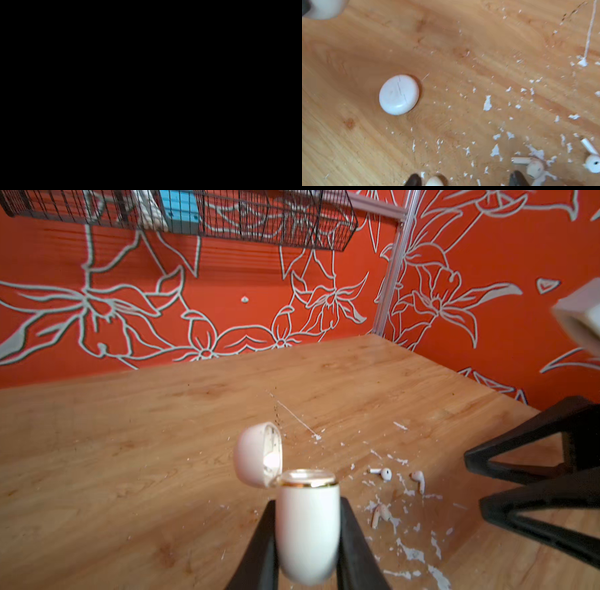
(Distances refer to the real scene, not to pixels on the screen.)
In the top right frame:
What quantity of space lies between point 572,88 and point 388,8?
0.318 meters

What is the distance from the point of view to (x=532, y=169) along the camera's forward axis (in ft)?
0.766

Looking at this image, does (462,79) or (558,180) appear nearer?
(558,180)

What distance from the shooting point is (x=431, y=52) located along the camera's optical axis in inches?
12.81

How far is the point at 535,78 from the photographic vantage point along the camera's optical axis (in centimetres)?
28.3

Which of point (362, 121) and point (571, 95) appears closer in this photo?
point (571, 95)

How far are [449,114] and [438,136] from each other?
0.028 meters

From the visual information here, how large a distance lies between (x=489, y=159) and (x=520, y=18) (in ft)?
0.673

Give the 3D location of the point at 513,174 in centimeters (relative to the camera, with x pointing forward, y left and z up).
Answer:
(9.9, -2.8, -3.2)

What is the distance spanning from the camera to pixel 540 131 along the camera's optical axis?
254 millimetres

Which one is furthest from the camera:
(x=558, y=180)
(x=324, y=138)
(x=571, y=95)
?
(x=324, y=138)

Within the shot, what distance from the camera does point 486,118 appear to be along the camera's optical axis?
271 mm

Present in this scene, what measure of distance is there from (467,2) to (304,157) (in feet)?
0.993

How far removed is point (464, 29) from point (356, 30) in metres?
0.181

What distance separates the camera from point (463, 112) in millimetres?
278

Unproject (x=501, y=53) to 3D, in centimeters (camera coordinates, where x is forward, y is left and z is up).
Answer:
(30.7, -7.3, 5.5)

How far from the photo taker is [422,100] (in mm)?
294

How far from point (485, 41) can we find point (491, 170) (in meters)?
0.166

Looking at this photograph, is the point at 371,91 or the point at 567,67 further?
the point at 371,91

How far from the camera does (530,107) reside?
0.879ft

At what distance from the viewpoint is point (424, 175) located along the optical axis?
255 millimetres

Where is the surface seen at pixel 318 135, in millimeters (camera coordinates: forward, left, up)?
(294, 161, -47)

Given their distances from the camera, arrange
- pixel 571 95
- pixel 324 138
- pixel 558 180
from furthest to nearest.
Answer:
pixel 324 138 → pixel 571 95 → pixel 558 180
